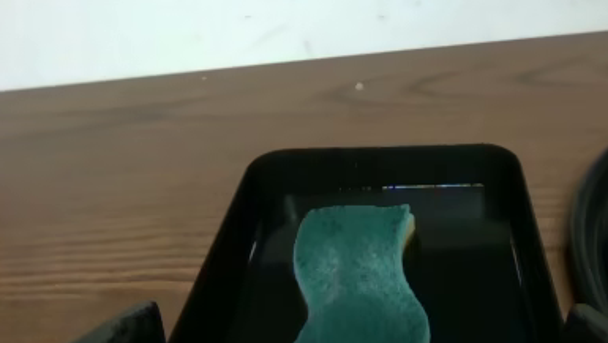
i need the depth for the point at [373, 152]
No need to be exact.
357 mm.
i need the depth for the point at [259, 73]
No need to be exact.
602 mm.
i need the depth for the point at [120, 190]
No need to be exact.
449 mm.
